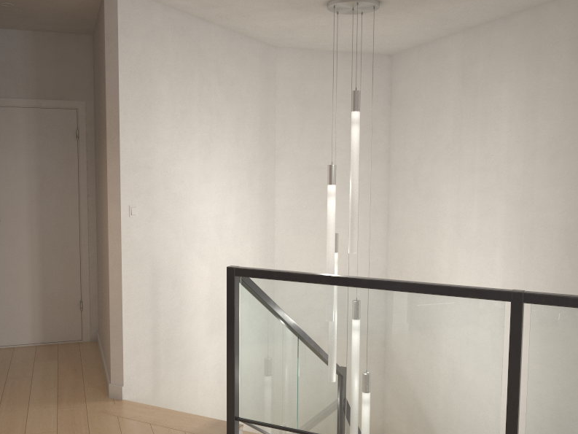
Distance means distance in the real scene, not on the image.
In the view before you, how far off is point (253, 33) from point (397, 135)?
6.00ft

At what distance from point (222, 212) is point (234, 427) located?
2.09 metres

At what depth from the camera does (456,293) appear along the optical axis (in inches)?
123

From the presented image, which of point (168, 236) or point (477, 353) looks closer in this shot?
point (477, 353)

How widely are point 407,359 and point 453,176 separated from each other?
266 centimetres

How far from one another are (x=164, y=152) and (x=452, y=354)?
2500 millimetres

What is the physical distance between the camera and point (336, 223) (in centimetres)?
649

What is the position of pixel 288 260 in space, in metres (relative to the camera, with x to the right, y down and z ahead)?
(-0.01, 0.43, 6.34)

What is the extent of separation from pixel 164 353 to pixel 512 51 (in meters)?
3.40

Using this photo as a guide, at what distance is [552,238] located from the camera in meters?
4.47

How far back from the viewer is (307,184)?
20.9 ft

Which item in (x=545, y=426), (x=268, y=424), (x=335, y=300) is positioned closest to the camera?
(x=545, y=426)

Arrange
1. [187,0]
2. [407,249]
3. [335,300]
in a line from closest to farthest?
1. [335,300]
2. [187,0]
3. [407,249]

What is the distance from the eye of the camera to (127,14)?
13.8ft

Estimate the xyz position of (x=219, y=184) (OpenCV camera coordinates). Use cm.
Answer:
(-57, -27, 532)

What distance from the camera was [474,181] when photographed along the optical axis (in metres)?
5.30

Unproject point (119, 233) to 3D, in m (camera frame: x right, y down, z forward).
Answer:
(-1.11, 0.11, 4.23)

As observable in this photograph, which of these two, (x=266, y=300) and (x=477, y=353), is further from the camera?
(x=266, y=300)

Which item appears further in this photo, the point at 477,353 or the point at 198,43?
the point at 198,43

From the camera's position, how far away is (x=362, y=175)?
6.55 m

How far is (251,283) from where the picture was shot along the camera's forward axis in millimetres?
3633

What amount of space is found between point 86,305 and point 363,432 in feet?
10.6

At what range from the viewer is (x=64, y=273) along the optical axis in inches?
222
